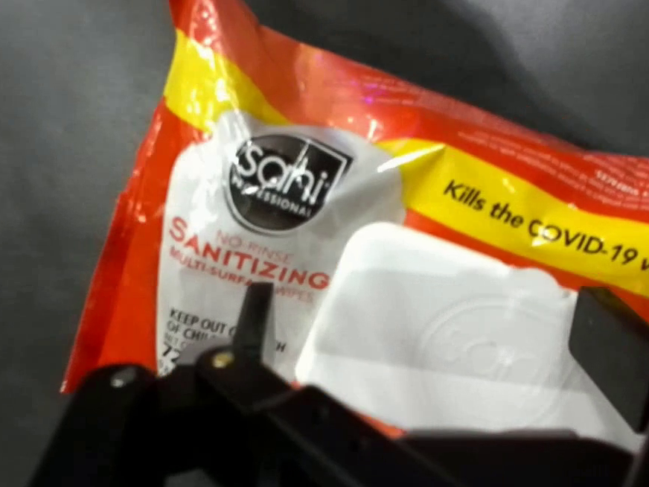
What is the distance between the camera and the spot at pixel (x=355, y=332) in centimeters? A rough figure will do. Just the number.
17
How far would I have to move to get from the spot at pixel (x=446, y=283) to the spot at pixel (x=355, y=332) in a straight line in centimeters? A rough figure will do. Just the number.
3
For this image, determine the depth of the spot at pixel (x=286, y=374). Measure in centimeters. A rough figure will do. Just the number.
17
